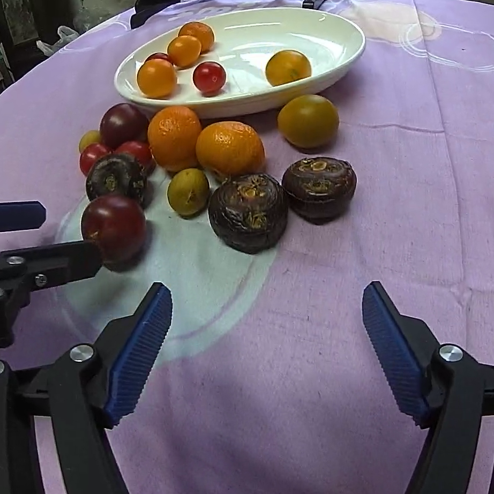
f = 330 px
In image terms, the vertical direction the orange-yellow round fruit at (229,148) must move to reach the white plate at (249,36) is up.
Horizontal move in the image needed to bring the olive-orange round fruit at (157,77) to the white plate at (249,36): right.
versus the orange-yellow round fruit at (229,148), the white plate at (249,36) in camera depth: farther
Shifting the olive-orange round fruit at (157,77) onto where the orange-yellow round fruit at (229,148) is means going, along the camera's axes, 77mm to the right, 81mm down and 84mm back.
